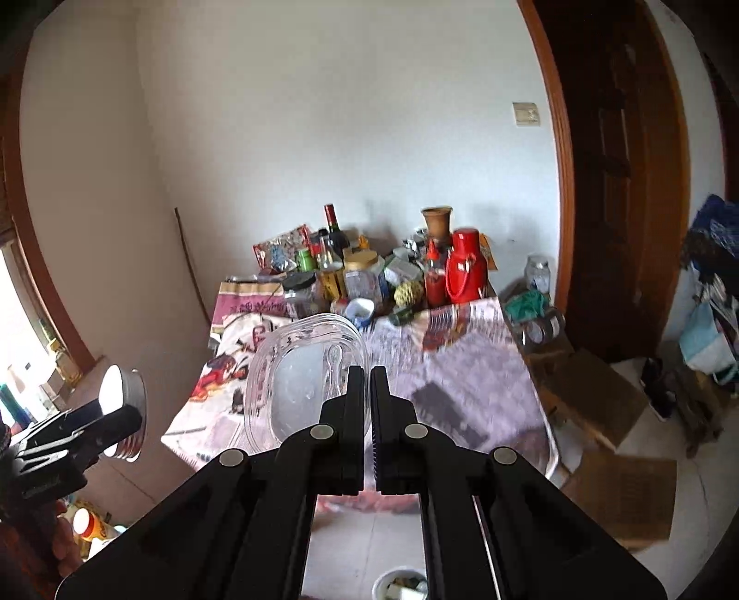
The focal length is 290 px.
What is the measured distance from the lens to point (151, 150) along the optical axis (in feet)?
2.65

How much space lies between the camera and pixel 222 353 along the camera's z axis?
677 millimetres

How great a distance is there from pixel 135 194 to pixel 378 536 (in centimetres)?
154.8

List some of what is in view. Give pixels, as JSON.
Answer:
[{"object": "clear plastic lid", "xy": [296, 379]}, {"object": "wooden door", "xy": [619, 185]}]

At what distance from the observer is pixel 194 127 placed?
2.536 ft

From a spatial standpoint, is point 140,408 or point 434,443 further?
point 140,408

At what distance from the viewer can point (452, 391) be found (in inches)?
17.98

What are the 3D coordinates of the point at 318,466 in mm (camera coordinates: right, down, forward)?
(-12, 44, 69)

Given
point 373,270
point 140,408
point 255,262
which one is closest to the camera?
point 140,408

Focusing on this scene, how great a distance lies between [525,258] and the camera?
880 mm

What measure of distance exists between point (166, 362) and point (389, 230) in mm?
968

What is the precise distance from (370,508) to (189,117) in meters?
1.32

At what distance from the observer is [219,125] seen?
77.1 centimetres

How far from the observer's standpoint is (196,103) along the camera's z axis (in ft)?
2.36

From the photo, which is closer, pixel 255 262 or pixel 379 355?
pixel 379 355

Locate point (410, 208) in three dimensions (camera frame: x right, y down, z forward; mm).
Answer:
(155, -313, 863)

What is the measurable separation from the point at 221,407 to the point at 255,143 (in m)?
0.82

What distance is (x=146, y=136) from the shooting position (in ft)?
2.50
